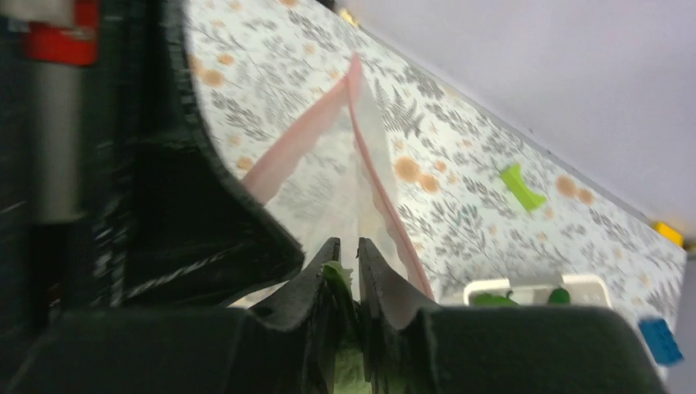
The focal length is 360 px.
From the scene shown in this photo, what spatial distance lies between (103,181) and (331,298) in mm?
64

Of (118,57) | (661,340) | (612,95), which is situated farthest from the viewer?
(661,340)

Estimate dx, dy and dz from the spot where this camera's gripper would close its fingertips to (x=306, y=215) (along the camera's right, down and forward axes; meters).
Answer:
(-0.060, 0.001, 0.337)

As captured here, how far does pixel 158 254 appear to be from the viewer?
0.100 m

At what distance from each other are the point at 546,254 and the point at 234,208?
56.7 cm

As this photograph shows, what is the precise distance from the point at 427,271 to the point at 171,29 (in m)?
0.474

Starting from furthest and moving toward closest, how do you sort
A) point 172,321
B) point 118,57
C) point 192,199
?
1. point 192,199
2. point 118,57
3. point 172,321

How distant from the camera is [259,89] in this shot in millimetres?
531

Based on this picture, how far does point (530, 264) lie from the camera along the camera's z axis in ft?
1.782

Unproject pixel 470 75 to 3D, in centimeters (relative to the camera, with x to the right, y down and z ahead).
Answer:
(20.1, -21.1, 59.6)

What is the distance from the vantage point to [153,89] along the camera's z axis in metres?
0.075

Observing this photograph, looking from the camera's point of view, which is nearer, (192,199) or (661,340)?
(192,199)

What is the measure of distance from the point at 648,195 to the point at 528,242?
0.251m

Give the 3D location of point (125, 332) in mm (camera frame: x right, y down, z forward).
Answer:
(-21, 12, 32)

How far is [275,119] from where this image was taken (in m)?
0.521

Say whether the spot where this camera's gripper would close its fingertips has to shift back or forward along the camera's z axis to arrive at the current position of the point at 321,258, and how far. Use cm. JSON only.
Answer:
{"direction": "back", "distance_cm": 3.2}

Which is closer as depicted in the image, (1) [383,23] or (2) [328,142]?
(2) [328,142]

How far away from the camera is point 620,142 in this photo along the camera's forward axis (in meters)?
0.553

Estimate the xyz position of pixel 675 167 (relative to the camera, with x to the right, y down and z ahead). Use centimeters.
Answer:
(49.8, -5.1, 53.8)

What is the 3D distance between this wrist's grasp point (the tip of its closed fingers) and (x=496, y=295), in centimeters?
37.1

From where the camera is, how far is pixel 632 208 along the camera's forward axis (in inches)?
24.89

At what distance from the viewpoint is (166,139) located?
0.270ft

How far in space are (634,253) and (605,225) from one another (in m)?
0.068

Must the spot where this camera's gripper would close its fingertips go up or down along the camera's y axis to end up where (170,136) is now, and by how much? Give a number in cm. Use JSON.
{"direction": "up", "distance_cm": 3.3}

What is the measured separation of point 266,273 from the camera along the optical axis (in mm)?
139
